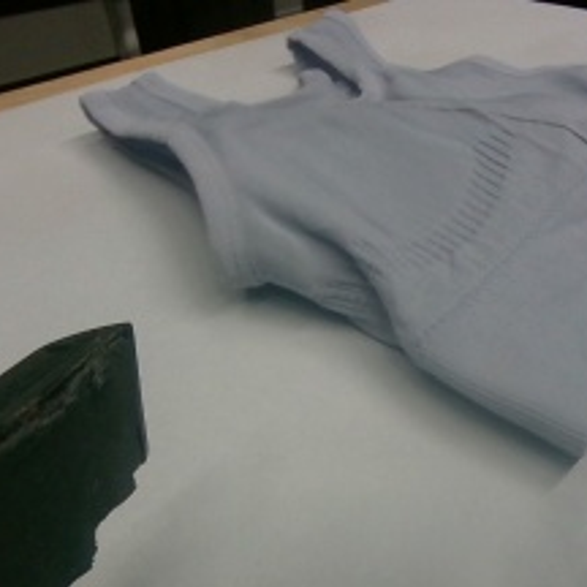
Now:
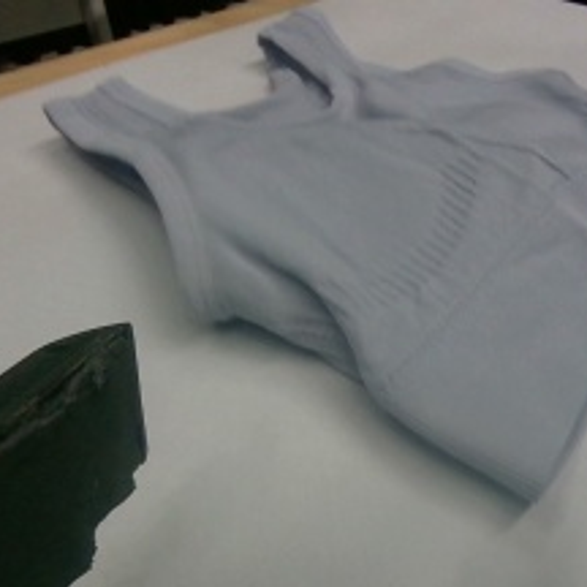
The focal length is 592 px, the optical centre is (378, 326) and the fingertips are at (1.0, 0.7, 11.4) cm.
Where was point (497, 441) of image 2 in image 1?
[538, 397]
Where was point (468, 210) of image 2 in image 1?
[502, 182]
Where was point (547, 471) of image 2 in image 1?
out of view
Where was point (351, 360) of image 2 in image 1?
[385, 320]
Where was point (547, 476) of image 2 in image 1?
out of view
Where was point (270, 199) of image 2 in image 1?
[302, 171]
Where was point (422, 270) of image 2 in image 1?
[456, 236]
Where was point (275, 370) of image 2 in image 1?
[308, 337]
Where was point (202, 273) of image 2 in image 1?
[234, 236]
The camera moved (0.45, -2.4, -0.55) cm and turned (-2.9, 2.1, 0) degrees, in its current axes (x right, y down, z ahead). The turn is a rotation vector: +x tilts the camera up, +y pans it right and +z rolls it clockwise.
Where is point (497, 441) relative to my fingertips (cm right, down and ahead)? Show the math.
Match in image 1: (538, 397)
Lens distortion: small
Without the rotation = (538, 397) rotated by (2.9, -2.1, 0) degrees = (514, 366)
Shift in y = 366 - 441 = -75 px
Pixels from centre = 366 - 326 = 40 px
Depth = (focal length * move down - pixels from centre * move ahead) / shift = (592 * (-2.4) - 40 * (-0.55)) / (-75) = (-1420.8 - (-22)) / (-75) = -1398.8 / (-75) = 18.7 cm
Right of the camera = (x - centre x) * depth / focal length = (497 - 378) * 18.7 / 592 = 3.8 cm
Down from the camera = (y - centre y) * depth / focal length = (441 - 326) * 18.7 / 592 = 3.6 cm
Offset = (right, down, depth) - fingertips = (3.8, 3.6, 18.7) - (1.0, 0.7, 11.4) = (2.8, 2.9, 7.3) cm
Would the fingertips close on that exact spot? no
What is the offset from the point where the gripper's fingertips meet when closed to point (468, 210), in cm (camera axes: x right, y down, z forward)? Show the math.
Match in image 1: (502, 182)
Lens distortion: small
Without the rotation = (502, 182) rotated by (2.9, -2.1, 0) degrees = (481, 151)
Shift in y = 151 - 210 = -59 px
Pixels from centre = 151 - 326 = -175 px
Depth = (focal length * move down - pixels from centre * move ahead) / shift = (592 * (-2.4) - (-175) * (-0.55)) / (-59) = (-1420.8 - 96.25) / (-59) = -1517.05 / (-59) = 25.7 cm
Right of the camera = (x - centre x) * depth / focal length = (468 - 378) * 25.7 / 592 = 3.9 cm
Down from the camera = (y - centre y) * depth / focal length = (210 - 326) * 25.7 / 592 = -5.0 cm
Offset = (right, down, depth) - fingertips = (3.9, -5.0, 25.7) - (1.0, 0.7, 11.4) = (2.9, -5.7, 14.3) cm
Would the fingertips close on that exact spot? no
